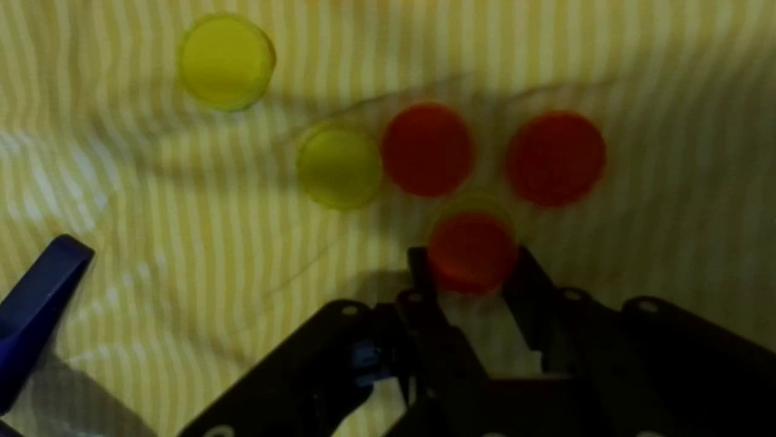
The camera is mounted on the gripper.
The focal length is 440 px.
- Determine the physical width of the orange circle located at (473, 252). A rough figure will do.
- 0.03 metres
